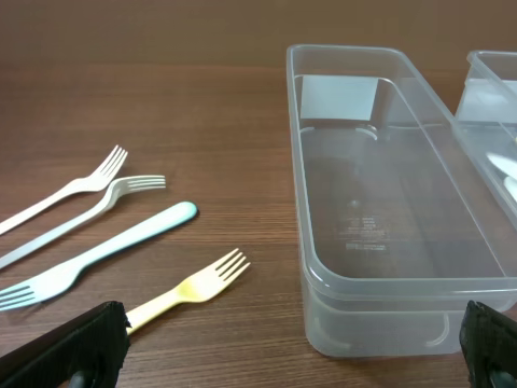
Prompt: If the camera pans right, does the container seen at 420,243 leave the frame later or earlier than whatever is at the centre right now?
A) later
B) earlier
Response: A

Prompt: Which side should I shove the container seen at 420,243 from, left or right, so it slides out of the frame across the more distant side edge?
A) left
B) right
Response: B

